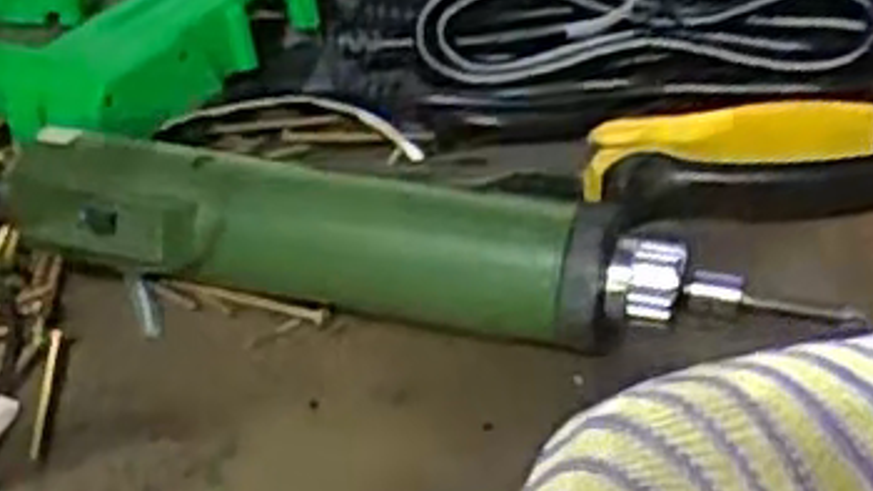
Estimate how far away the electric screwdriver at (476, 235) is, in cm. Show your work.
Edges: (4, 197), (836, 311)
Real size across the line of sight ≈ 24.5 cm
Size in the image = √((836 − 4)² + (311 − 197)²) = 840 px
Focal length ≈ 1430 px
Distance = focal length × real size ÷ size in the image = 1430 × 24.5 ÷ 840 = 41.7 cm
